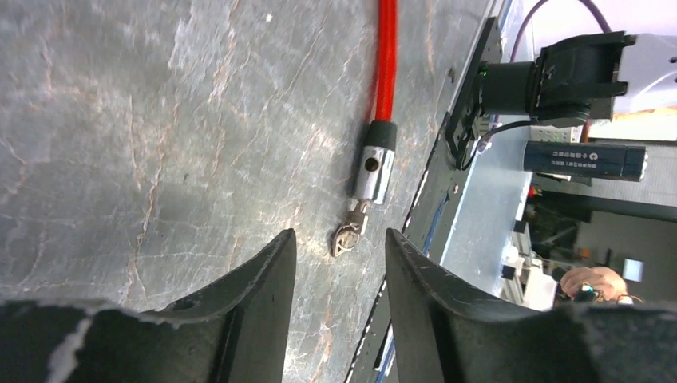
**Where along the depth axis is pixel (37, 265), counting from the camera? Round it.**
Roughly 0.12 m.

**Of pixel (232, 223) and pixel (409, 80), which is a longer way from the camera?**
It would be pixel (409, 80).

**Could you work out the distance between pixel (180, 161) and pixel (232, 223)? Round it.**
0.04 m or so.

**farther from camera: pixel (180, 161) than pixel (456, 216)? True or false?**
false

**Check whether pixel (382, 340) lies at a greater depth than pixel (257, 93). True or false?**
true

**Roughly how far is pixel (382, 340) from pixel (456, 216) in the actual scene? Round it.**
Roughly 0.20 m.

